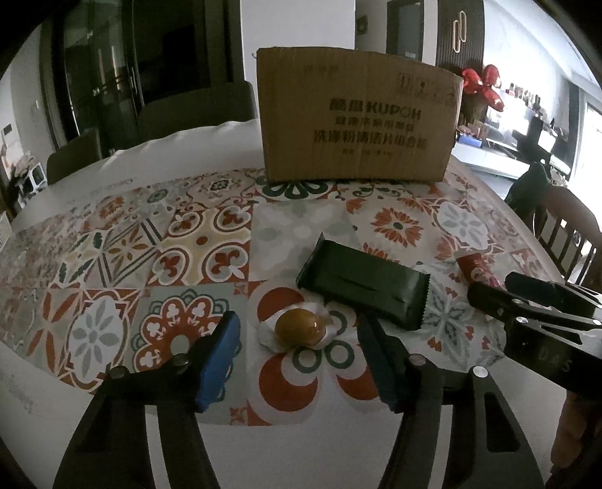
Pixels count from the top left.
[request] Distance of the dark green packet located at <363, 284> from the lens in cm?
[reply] 14.7 cm
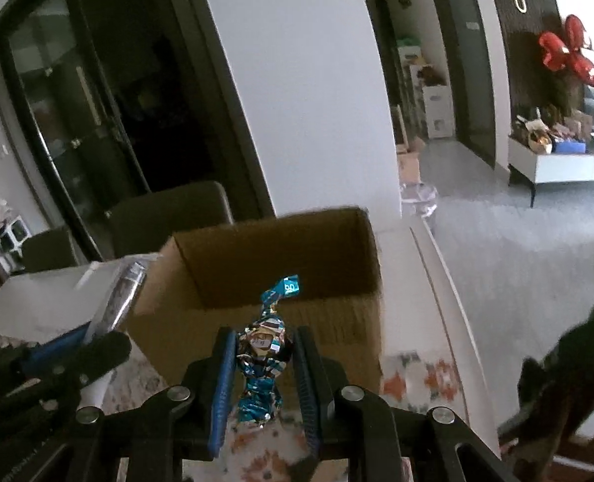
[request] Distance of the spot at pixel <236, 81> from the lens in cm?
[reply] 110.5 cm
